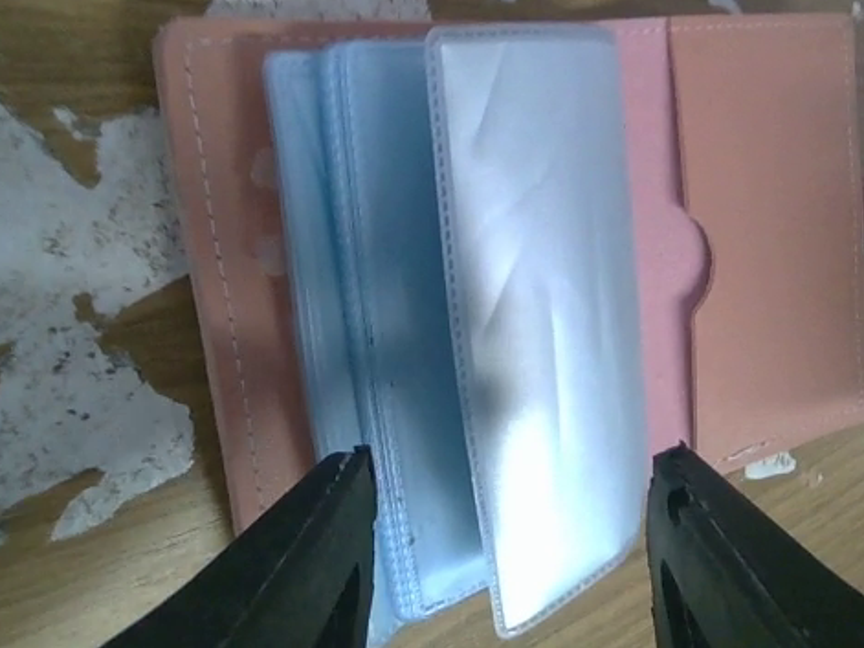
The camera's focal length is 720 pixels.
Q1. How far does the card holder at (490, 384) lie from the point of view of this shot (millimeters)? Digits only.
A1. 106

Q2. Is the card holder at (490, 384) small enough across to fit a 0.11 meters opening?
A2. Yes.

